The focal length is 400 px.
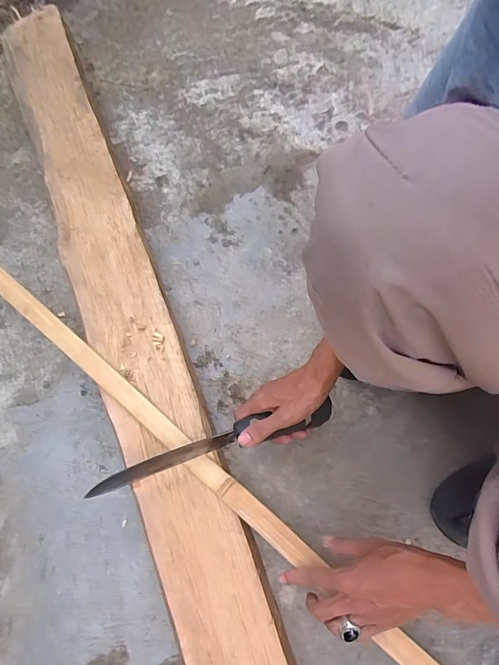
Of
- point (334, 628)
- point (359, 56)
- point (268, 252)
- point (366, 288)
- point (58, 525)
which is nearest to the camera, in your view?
point (366, 288)

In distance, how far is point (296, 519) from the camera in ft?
1.664

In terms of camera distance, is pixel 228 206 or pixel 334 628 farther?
pixel 228 206

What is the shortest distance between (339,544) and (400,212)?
15.92 inches

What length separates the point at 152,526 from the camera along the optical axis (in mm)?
477

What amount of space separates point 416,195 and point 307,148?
1.967ft

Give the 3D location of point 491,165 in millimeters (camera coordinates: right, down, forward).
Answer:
(91, -60, 156)

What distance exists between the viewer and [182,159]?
0.731 m

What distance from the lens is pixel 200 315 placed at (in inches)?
24.83

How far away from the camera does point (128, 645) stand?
0.473 metres

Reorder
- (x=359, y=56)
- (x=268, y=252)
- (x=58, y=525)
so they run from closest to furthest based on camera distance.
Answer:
(x=58, y=525)
(x=268, y=252)
(x=359, y=56)

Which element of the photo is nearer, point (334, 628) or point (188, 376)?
point (334, 628)

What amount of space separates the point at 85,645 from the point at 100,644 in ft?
0.062

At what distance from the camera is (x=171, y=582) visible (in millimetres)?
452

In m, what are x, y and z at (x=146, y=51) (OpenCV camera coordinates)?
(-0.178, -0.485, 0.813)

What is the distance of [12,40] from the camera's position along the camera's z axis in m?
0.752

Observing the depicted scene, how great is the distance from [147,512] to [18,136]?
67.3 centimetres

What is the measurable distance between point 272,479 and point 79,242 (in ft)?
1.429

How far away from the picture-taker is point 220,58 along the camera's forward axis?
0.794 metres

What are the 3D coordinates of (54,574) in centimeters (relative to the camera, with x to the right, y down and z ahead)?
(-26.0, 33.0, 51.5)

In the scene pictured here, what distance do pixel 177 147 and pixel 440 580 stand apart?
728 mm

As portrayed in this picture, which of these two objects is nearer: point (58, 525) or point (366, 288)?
point (366, 288)

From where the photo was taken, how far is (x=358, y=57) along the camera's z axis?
77.0 centimetres
